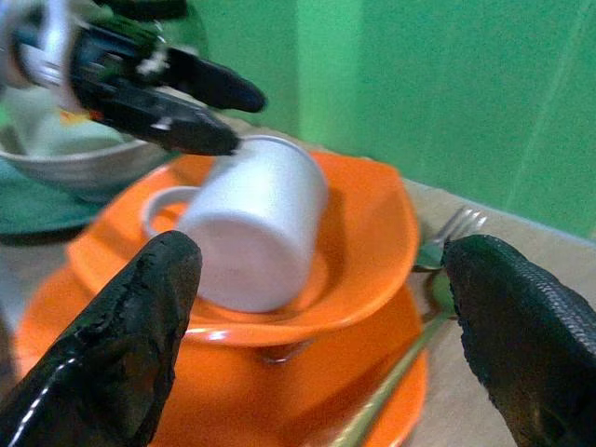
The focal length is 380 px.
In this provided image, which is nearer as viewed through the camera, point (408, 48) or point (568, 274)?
point (568, 274)

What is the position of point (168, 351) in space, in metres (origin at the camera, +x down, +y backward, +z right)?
(0.026, -0.075, -0.026)

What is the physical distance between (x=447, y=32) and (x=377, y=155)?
12.7cm

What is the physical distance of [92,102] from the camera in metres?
0.190

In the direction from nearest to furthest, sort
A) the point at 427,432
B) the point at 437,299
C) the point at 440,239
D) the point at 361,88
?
the point at 427,432 → the point at 437,299 → the point at 440,239 → the point at 361,88

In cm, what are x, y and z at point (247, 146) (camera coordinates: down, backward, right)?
(-4.3, -22.3, -3.0)

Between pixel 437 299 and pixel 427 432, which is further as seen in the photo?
pixel 437 299

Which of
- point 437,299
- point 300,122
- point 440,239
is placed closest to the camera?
point 437,299

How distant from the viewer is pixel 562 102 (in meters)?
0.254

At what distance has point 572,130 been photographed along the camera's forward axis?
0.844 ft

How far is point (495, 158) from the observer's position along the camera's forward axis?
30.1 cm

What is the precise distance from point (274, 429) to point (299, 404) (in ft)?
0.053

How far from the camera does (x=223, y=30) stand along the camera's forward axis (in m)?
0.460

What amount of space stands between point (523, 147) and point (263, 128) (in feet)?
0.952

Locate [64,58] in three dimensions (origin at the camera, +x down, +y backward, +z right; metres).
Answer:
(-0.079, -0.184, -0.114)

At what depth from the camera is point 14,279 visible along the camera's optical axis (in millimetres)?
264

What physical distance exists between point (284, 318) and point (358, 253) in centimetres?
5.8

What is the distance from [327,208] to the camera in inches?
10.44

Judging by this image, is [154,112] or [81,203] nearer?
[154,112]

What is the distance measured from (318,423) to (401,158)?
0.853 feet

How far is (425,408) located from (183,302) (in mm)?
144

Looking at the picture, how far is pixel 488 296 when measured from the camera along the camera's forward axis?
0.257 feet

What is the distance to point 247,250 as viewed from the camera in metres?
0.189
